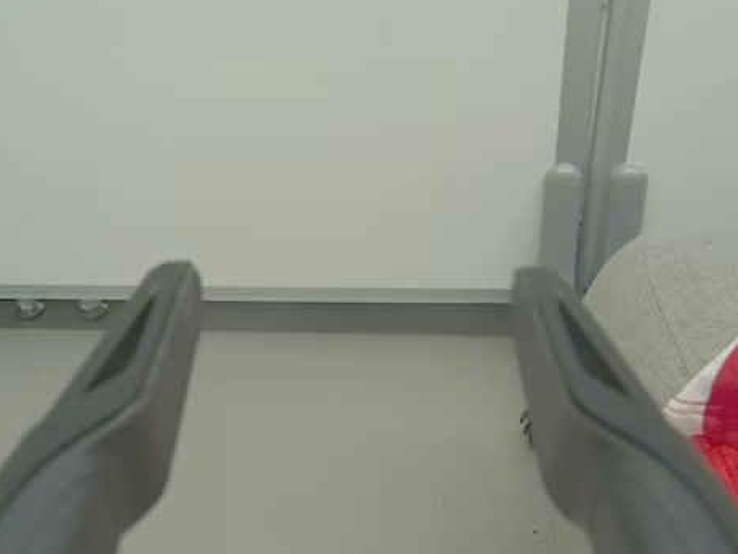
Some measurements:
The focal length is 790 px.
As seen in the photo, which lies farther from the camera: the spot at (690, 521) or the spot at (348, 436)? Format: JSON
Answer: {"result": "spot at (348, 436)"}
Relative to the camera, is the spot at (553, 377) farther off than the spot at (497, 24)? Format: JSON
Answer: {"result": false}
depth of the spot at (194, 128)
Report lengths in inches. A rough figure will do. Format: JSON
Answer: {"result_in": 33}
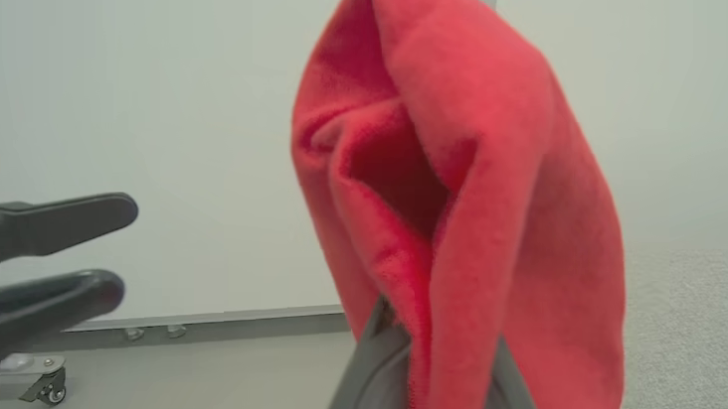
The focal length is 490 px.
As seen in the photo, which lies farther from the camera: the spot at (387, 232) or the spot at (214, 287)? Format: JSON
Answer: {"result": "spot at (214, 287)"}
Relative to the camera, is the spot at (189, 97) farther off than the spot at (446, 331)? Format: JSON
Answer: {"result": true}
depth of the spot at (634, 222)
Report lengths in inches. A rough figure will do. Format: JSON
Answer: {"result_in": 36}
